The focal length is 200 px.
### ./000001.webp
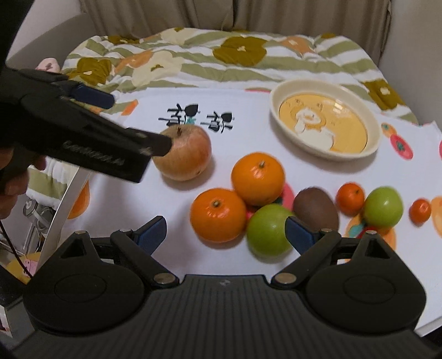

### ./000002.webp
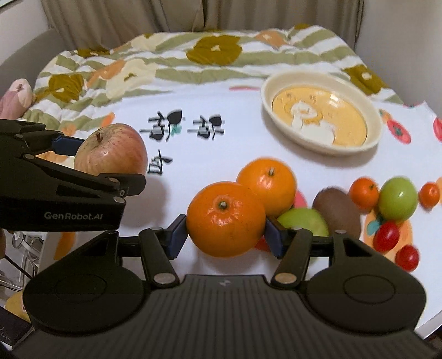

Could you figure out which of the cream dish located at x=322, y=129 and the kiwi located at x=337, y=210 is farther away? Of the cream dish located at x=322, y=129 and the kiwi located at x=337, y=210, the camera is farther from the cream dish.
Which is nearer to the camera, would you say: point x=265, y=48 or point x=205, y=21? In this photo, of point x=265, y=48 and point x=205, y=21, the one closer to the camera is point x=265, y=48.
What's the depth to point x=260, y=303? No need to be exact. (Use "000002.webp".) The range from the camera to point x=260, y=303 is 46 mm.
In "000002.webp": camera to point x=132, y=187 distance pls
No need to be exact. Seen from the camera, point x=132, y=187 lies at a depth of 151 mm.
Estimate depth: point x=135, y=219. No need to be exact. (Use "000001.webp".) The camera sees point x=135, y=219 at a depth of 235 mm.
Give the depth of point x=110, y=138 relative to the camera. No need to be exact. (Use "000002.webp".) The z-distance from the camera to point x=110, y=138 is 150 mm.
